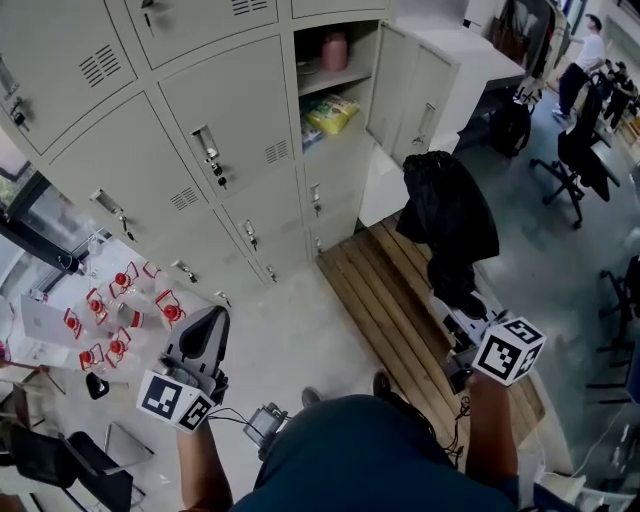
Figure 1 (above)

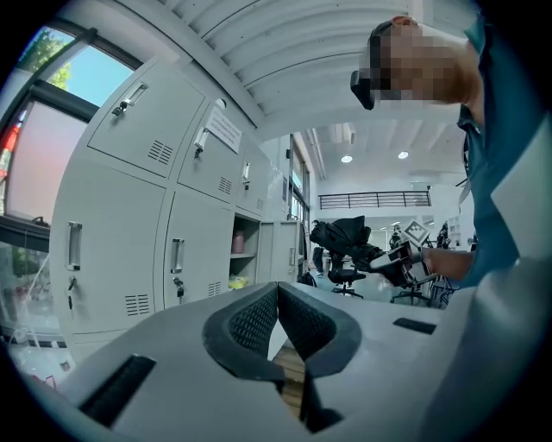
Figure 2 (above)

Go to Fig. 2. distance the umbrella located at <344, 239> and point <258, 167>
The distance from the umbrella located at <344, 239> to point <258, 167> is 0.68 metres.

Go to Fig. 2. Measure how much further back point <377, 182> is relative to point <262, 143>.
Point <377, 182> sits deeper in the scene than point <262, 143>, by 3.61 metres.

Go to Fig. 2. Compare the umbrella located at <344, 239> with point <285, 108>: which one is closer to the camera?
Measured from the camera, the closer of the umbrella located at <344, 239> and point <285, 108> is the umbrella located at <344, 239>.

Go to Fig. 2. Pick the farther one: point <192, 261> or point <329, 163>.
Ranking point <192, 261> and point <329, 163> by depth, the farther comes out as point <329, 163>.

